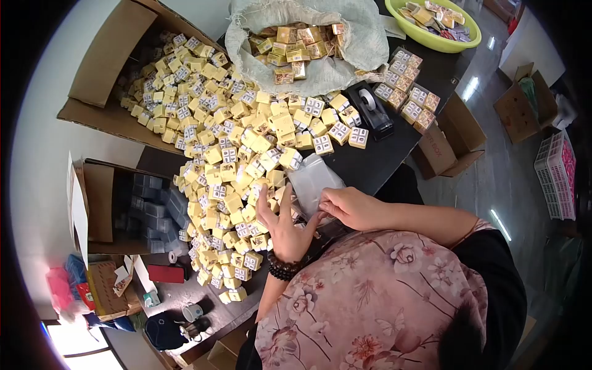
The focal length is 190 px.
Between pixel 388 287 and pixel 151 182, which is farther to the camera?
pixel 151 182

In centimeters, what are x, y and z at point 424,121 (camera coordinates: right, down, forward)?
(30.1, -16.4, 36.7)

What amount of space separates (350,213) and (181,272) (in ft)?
2.41

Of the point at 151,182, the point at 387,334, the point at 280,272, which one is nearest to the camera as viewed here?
the point at 387,334

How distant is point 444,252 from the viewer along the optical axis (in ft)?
0.64

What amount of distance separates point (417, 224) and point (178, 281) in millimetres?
870

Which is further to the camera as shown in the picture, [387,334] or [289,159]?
[289,159]

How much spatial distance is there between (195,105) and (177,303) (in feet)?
3.08

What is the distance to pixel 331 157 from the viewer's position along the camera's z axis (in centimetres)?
49.1

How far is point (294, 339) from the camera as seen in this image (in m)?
0.19

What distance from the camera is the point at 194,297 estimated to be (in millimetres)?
644

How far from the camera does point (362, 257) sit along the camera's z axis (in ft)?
0.85

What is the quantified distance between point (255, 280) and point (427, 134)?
935 mm

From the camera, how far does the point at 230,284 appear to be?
1.719ft

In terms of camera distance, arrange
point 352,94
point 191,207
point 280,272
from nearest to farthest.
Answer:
point 280,272 < point 352,94 < point 191,207

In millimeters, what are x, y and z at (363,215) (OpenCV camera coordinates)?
(101, 42, 292)

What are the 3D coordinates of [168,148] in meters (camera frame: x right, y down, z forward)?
(-0.444, -0.138, 0.513)

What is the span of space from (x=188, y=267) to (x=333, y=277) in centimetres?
70.3

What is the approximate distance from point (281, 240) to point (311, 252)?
7.29 inches

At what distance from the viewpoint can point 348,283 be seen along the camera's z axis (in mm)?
235

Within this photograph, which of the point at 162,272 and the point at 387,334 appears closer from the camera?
the point at 387,334

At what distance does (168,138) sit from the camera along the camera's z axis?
1.705 feet

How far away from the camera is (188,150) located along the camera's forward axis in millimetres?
557
